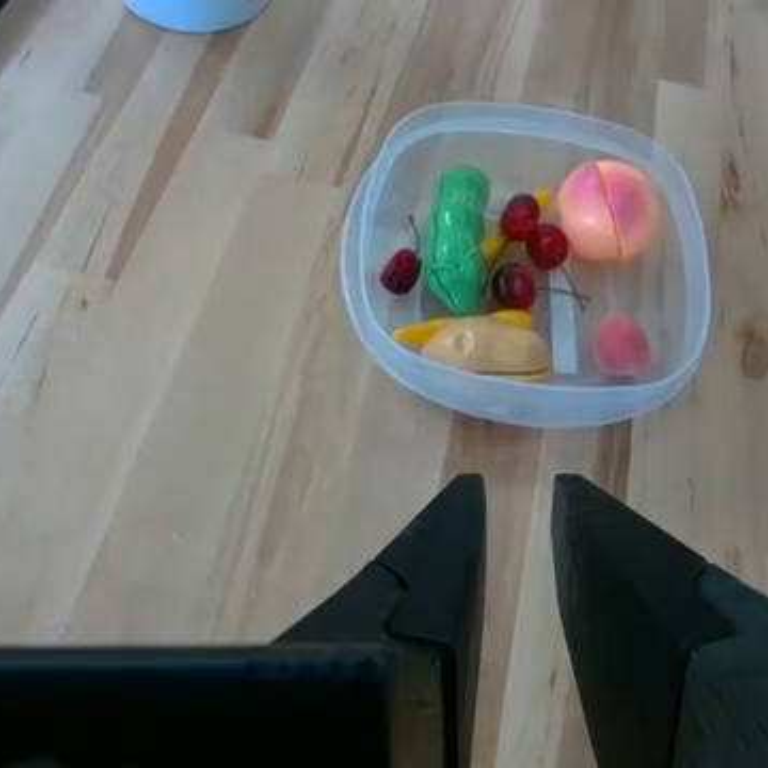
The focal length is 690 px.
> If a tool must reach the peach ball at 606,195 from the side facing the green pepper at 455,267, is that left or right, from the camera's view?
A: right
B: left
B
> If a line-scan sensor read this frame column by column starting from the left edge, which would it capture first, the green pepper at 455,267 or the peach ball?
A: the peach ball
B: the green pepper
B
